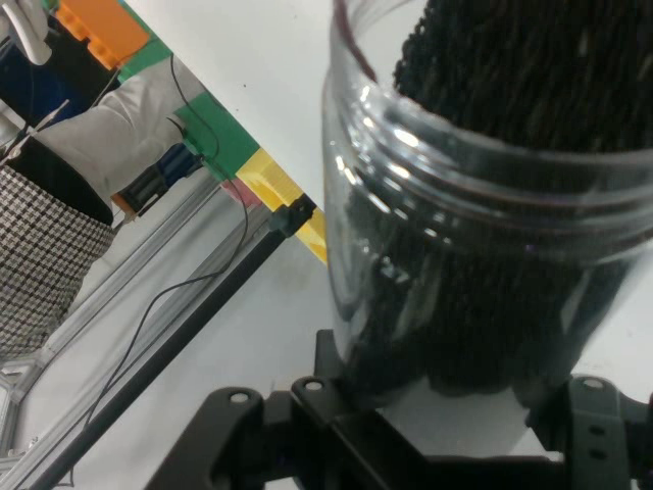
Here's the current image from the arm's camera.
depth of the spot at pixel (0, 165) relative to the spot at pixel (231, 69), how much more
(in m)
Approx. 0.90 meters.
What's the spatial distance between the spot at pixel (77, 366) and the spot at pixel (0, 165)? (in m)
Approx. 1.39 meters.
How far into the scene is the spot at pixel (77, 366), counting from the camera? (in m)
Approx. 2.62 meters.
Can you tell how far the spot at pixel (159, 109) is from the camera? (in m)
Approx. 1.80 meters.
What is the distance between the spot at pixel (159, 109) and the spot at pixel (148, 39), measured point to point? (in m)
Approx. 0.42 meters.
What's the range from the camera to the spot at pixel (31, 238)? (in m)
Approx. 1.56 meters.
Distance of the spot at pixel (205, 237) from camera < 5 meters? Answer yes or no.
Yes.
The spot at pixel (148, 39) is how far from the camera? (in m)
Approx. 2.08 meters.
